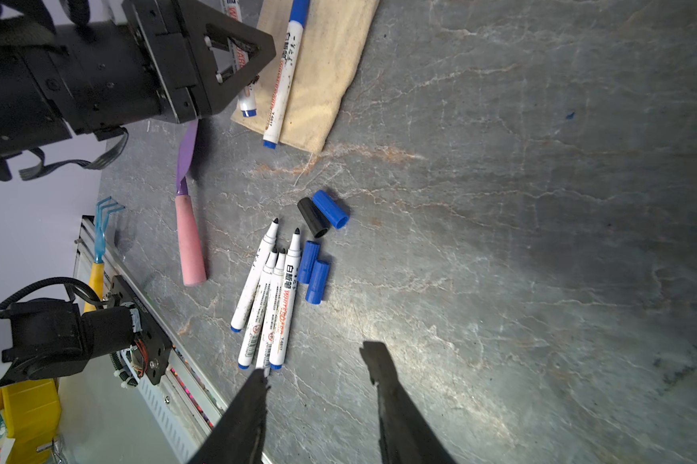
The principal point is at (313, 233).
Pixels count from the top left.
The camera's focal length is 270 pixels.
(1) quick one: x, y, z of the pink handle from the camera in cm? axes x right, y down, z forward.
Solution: (-15.4, 2.2, 31.5)
